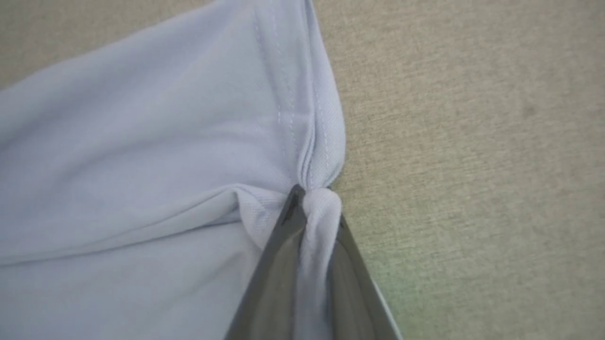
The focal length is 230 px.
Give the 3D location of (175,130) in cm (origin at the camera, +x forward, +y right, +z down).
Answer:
(10.5, -5.9, -1.8)

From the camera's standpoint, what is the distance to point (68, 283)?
0.342ft

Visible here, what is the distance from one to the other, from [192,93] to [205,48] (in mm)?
23

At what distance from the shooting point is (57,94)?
108 millimetres

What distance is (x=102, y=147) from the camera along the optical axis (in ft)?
0.349

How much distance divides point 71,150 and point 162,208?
5.9 centimetres

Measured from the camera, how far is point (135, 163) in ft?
0.352

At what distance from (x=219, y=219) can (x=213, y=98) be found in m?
0.054

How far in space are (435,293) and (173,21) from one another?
172 mm

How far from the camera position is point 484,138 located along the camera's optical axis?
0.332 feet

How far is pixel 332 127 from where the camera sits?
9.6cm

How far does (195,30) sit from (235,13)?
0.067 ft

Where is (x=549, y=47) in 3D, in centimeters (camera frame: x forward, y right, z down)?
(10.1, 11.4, -5.7)

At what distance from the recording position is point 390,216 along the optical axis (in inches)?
4.00

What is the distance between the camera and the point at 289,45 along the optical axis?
4.04 inches

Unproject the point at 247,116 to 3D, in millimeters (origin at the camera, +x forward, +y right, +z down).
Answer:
(105, -25, -24)

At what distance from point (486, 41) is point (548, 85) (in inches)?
1.35

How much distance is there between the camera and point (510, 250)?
96 millimetres
